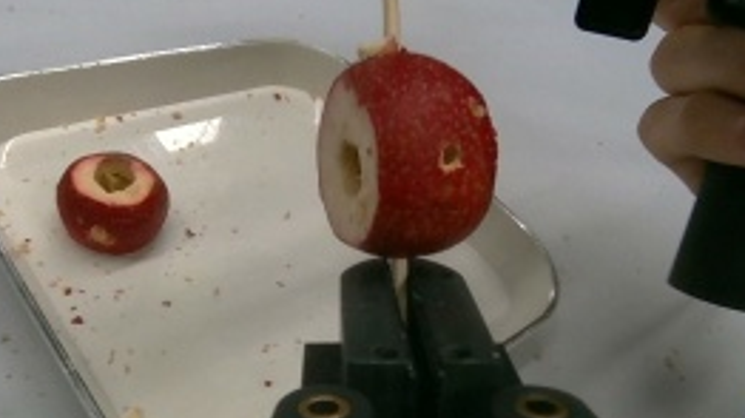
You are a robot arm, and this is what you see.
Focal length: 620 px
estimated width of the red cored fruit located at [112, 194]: 2.8cm
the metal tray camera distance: 16.5cm
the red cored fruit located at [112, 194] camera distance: 16.4cm
